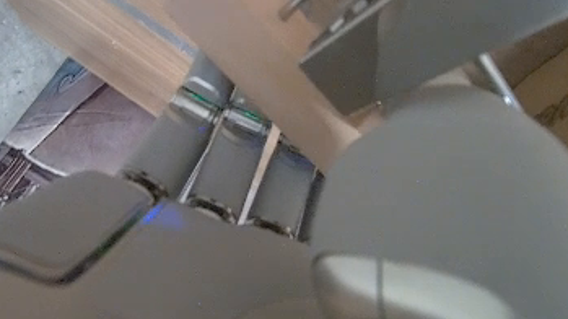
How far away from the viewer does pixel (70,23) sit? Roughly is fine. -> Its depth is about 42cm.
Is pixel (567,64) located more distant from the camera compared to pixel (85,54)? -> no
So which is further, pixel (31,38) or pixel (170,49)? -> It's pixel (31,38).
